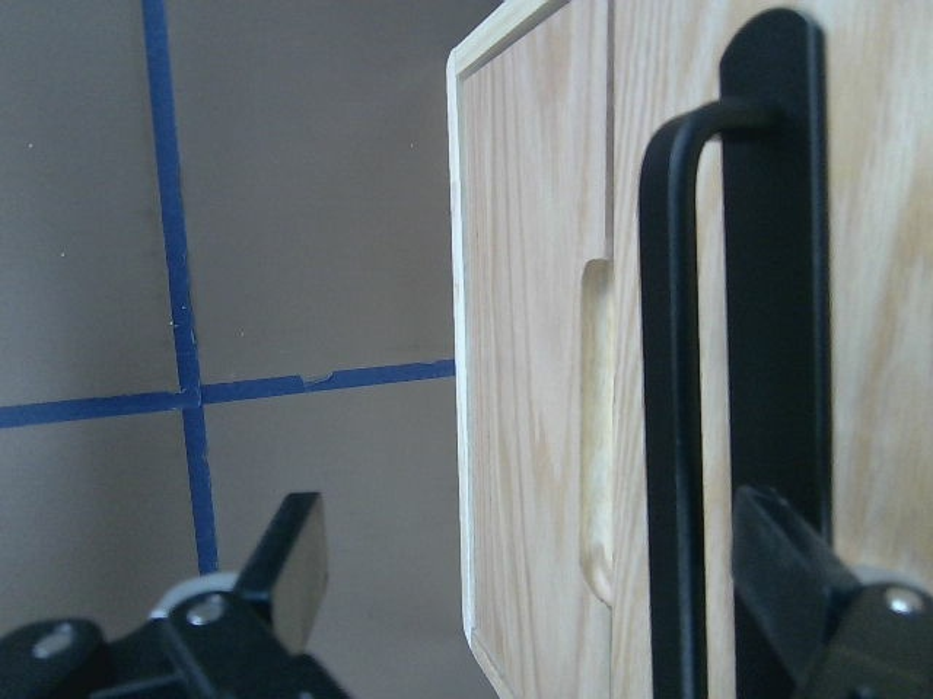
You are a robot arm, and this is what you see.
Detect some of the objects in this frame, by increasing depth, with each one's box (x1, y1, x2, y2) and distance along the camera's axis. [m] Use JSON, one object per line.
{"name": "black door handle", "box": [639, 9, 831, 699], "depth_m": 0.154}
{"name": "wooden cabinet", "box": [449, 0, 933, 699], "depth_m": 0.256}
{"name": "blue tape", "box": [143, 0, 217, 572], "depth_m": 0.325}
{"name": "blue tape", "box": [0, 393, 197, 428], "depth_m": 0.329}
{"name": "blue tape", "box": [201, 360, 455, 405], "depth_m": 0.373}

